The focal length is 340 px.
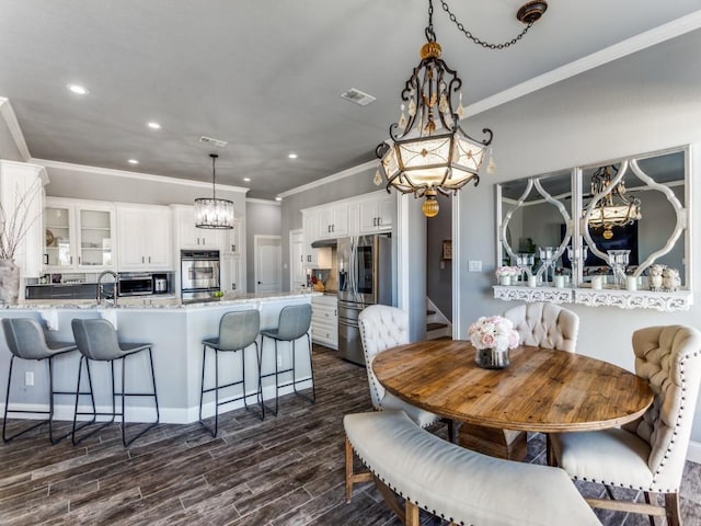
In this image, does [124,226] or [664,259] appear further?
[124,226]

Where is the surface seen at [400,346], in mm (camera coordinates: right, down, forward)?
(353, 594, 2400)

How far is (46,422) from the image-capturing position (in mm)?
3061

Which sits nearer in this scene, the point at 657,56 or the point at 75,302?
the point at 657,56

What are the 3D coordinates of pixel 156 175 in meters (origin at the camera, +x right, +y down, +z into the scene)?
(-3.44, -1.54, 6.00)

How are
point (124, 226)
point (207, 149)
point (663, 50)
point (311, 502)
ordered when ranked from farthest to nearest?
point (124, 226)
point (207, 149)
point (663, 50)
point (311, 502)

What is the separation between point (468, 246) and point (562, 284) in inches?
38.2

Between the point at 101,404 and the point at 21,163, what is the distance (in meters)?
2.73

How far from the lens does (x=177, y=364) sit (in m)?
3.09

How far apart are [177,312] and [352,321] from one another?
240 centimetres

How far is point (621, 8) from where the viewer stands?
7.18ft

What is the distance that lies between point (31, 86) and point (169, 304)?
229 centimetres

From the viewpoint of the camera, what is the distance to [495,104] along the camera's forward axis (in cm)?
335

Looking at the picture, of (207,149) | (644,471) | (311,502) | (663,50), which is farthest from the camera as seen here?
(207,149)

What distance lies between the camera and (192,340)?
3.11 meters

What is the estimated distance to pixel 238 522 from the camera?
187 cm

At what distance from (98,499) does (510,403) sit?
2448 mm

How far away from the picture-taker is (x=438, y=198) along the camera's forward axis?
19.3 feet

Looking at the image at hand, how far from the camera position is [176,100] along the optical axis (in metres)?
3.32

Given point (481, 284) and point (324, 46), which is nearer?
point (324, 46)

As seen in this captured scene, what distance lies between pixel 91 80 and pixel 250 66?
4.72 feet

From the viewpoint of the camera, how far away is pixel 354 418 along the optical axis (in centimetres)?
194

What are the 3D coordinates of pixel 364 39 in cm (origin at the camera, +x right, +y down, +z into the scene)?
(10, -163, 248)
